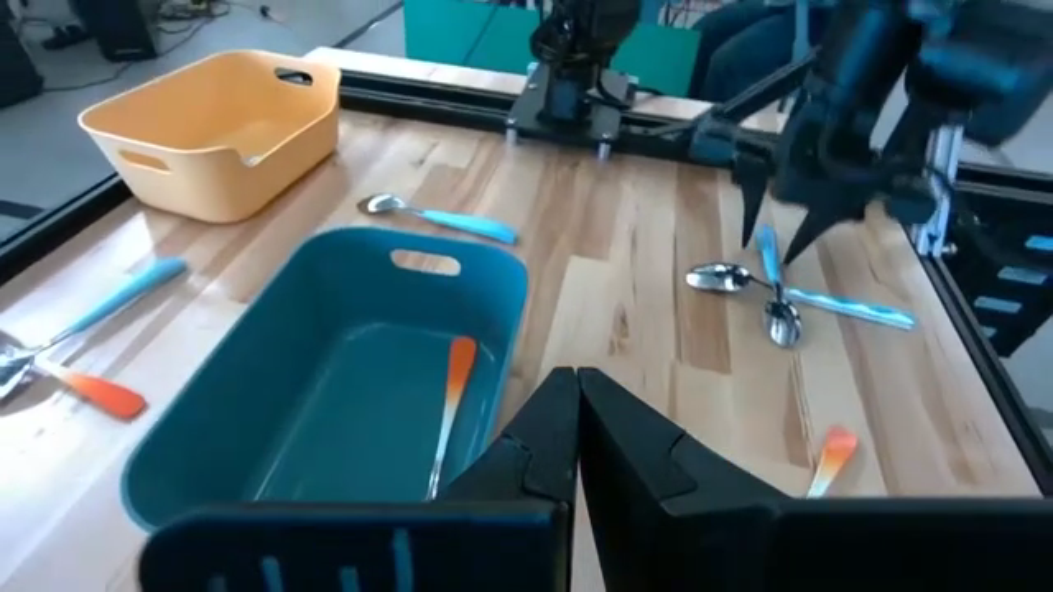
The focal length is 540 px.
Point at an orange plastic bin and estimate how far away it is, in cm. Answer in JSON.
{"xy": [191, 155], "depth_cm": 40.5}
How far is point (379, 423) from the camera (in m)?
0.327
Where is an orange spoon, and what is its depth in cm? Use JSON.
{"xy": [115, 400], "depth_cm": 32.7}
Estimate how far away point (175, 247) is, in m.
0.441
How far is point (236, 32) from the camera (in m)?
3.152
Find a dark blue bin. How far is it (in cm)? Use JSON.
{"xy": [301, 420], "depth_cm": 32.5}
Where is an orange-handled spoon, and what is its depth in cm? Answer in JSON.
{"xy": [463, 351], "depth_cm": 36.5}
